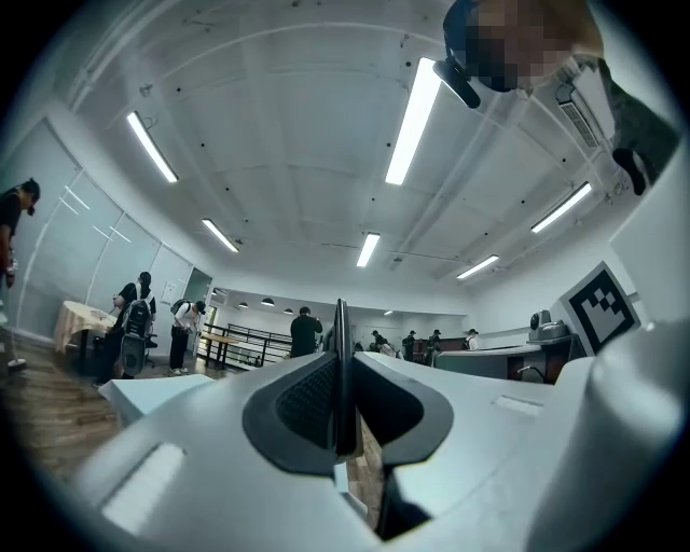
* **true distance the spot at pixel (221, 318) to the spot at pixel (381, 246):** 22.0ft
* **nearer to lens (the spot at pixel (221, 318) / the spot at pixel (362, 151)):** the spot at pixel (362, 151)
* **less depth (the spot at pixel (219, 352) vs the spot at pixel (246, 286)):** the spot at pixel (219, 352)
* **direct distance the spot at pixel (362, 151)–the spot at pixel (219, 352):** 17.3ft
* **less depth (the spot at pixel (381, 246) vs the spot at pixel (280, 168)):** the spot at pixel (280, 168)
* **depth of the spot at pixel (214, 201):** 9.5ft
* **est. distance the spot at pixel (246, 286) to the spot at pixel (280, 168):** 11.3ft
